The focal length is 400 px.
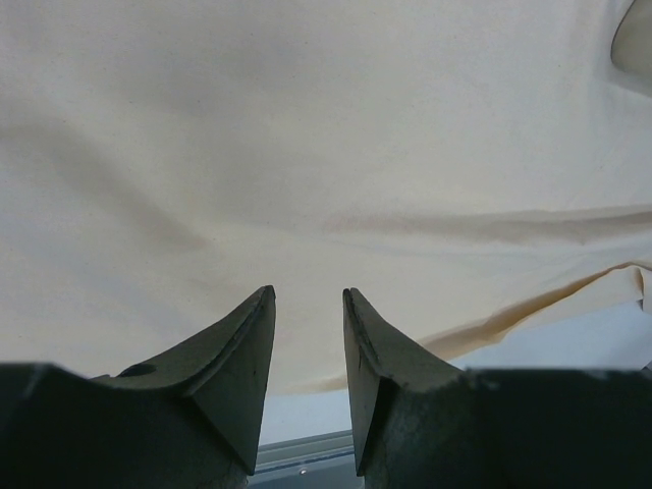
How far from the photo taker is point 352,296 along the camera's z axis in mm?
128

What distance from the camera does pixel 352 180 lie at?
255 millimetres

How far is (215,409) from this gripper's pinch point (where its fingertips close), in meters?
0.08

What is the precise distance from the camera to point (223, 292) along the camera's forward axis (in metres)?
0.28

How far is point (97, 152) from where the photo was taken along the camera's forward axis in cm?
19.4

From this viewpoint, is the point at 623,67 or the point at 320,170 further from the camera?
the point at 623,67

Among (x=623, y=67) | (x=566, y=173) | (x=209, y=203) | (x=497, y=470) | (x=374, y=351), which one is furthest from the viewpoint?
(x=566, y=173)

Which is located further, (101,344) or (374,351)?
(101,344)

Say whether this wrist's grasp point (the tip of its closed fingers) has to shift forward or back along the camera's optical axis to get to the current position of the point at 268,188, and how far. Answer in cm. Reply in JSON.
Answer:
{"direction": "forward", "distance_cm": 8.9}

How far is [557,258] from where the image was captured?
0.39m

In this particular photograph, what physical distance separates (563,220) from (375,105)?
9.19 inches

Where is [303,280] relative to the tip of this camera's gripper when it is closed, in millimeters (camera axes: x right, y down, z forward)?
(-10, 6, 146)

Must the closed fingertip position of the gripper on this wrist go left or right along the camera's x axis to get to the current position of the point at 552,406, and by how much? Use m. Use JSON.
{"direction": "right", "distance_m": 0.023}

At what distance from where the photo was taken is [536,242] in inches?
14.31

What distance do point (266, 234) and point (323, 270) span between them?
0.190 ft

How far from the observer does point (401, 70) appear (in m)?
0.22

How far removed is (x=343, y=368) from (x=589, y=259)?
0.920 ft

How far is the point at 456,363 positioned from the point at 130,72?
0.43 m

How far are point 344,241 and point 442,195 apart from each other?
7.8cm

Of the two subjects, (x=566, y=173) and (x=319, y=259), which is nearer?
(x=319, y=259)

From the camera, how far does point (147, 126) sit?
0.640 ft

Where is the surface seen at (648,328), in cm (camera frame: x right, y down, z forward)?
(49.3, 12.1, 60.1)

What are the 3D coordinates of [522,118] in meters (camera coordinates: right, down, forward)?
(0.134, -0.088, 0.268)

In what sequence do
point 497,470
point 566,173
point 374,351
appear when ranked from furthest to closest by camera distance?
1. point 566,173
2. point 374,351
3. point 497,470

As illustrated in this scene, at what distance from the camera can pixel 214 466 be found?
2.84 inches

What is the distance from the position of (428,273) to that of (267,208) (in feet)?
0.53

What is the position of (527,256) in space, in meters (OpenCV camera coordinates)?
(0.190, 0.007, 0.373)
